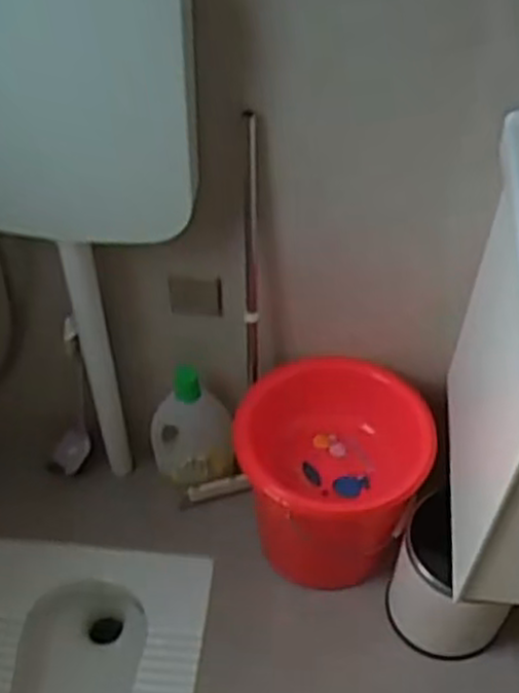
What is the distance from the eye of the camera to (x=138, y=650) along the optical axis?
5.395 feet

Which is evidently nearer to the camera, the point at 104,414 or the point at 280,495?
the point at 280,495

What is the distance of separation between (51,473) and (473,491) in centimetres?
86.9

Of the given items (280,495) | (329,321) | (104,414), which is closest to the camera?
(280,495)

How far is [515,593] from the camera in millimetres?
1202

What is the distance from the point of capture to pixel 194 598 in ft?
5.072

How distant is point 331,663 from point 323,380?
1.763 feet

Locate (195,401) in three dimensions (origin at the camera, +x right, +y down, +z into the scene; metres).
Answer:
(-0.122, 0.110, 1.591)

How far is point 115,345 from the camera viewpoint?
1544 mm

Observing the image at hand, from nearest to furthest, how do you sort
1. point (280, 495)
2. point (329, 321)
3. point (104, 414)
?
point (280, 495) < point (329, 321) < point (104, 414)

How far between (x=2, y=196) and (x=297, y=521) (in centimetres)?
67.8

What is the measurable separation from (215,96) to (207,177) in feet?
0.468

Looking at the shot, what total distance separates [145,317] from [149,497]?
46.5 cm

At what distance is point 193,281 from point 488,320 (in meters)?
0.517

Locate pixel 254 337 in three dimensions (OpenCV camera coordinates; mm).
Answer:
(-8, -10, 1454)

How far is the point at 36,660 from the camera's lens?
5.091ft

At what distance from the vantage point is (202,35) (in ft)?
3.572

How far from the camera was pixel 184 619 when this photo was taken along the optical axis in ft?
5.010

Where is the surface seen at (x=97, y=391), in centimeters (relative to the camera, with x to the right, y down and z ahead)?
(-31.3, 9.2, 160.2)

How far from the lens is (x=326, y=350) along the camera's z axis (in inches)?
60.04

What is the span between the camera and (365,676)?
1.460 metres

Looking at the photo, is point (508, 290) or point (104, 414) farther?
point (104, 414)
